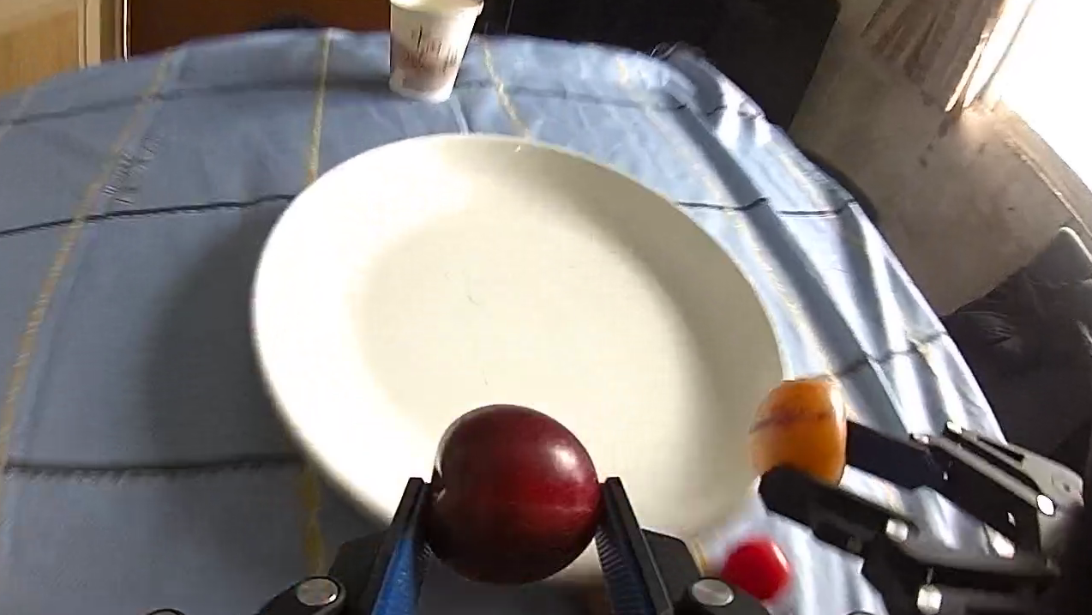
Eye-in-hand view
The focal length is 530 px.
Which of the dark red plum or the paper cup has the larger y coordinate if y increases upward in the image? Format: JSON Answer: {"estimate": "the paper cup"}
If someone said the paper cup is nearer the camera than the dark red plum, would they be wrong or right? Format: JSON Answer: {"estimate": "wrong"}
